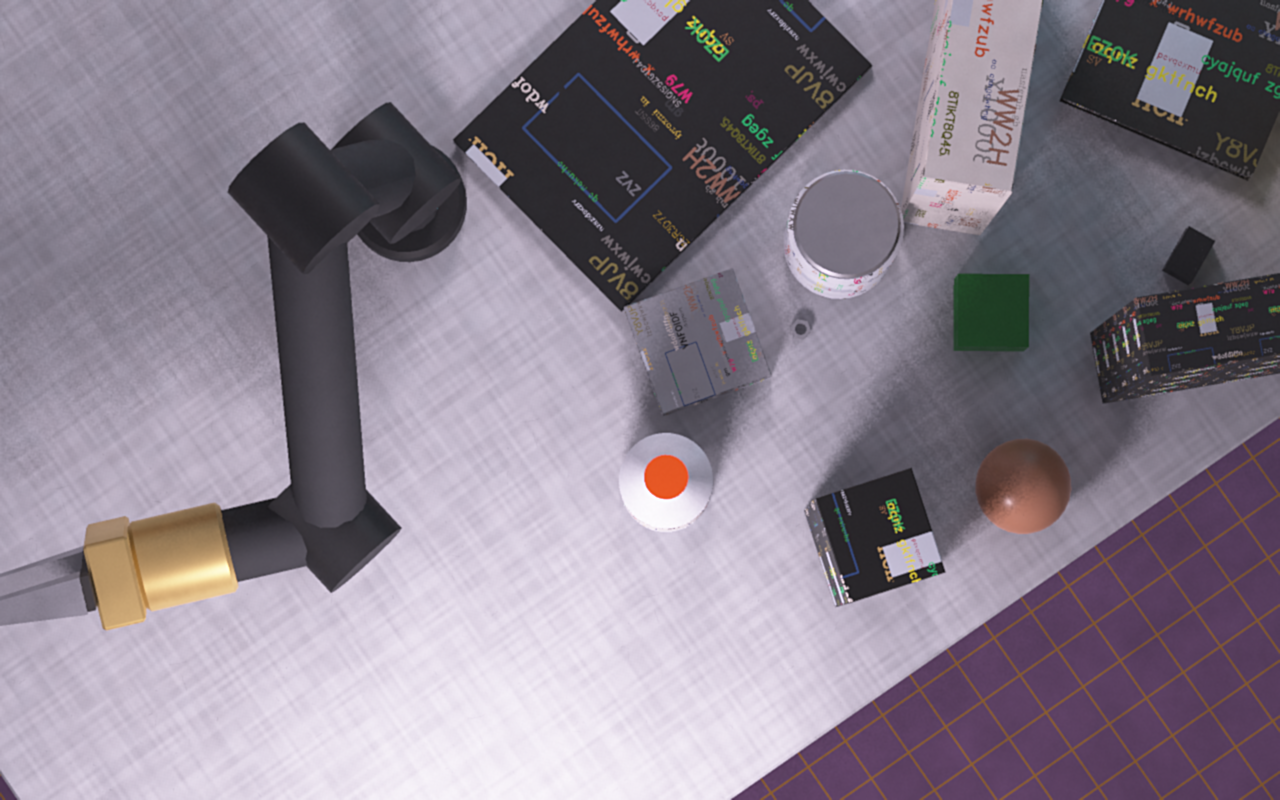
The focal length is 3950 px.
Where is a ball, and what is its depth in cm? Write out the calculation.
Position in the image: (1023, 486)
Edge pixels: (975, 486), (1070, 486)
Size in the image = 1070 − 975 = 95 px
True size ≈ 6.6 cm
Distance = focal length × true size ÷ size in the image = 3950 × 6.6 ÷ 95 = 274.4 cm
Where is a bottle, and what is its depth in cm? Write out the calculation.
Position in the image: (666, 482)
Edge pixels: (666, 433), (666, 531)
Size in the image = 531 − 433 = 98 px
True size ≈ 6.7 cm
Distance = focal length × true size ÷ size in the image = 3950 × 6.7 ÷ 98 = 270.1 cm
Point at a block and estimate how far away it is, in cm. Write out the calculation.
Position in the image: (1188, 255)
Edge pixels: (1176, 277), (1201, 233)
Size in the image = √((1201 − 1176)² + (277 − 233)²) = 51 px
True size ≈ 3.6 cm
Distance = focal length × true size ÷ size in the image = 3950 × 3.6 ÷ 51 = 278.8 cm
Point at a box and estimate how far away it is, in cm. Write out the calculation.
Position in the image: (697, 342)
Edge pixels: (678, 287), (717, 396)
Size in the image = √((717 − 678)² + (396 − 287)²) = 116 px
True size ≈ 8.2 cm
Distance = focal length × true size ÷ size in the image = 3950 × 8.2 ÷ 116 = 279.2 cm
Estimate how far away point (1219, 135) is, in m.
2.791
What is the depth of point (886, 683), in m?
2.786
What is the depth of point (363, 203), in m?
2.428
